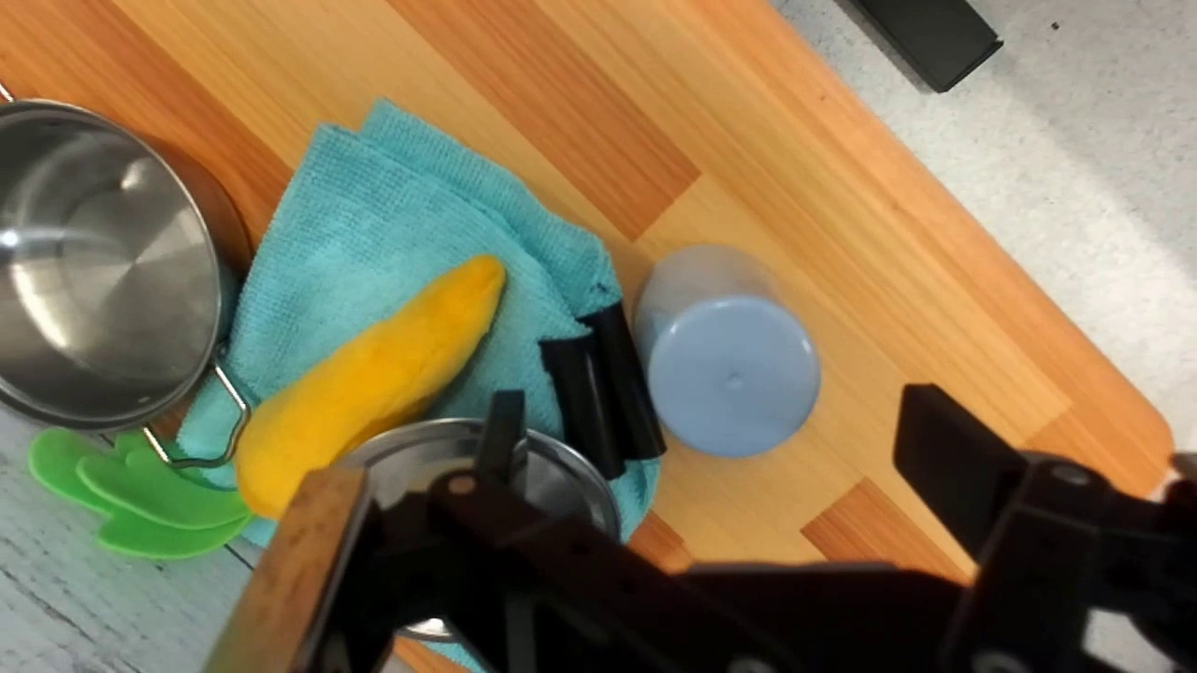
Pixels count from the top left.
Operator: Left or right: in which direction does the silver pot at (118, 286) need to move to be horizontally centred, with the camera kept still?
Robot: Right.
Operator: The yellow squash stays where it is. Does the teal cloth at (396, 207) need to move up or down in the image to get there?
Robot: Down.
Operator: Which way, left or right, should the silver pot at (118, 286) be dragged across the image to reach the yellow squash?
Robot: Right.
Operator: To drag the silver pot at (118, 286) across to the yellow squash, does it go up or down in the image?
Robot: Down.
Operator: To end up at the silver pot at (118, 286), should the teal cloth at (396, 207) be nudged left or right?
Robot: Left.
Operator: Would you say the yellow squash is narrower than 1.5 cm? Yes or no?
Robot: No.
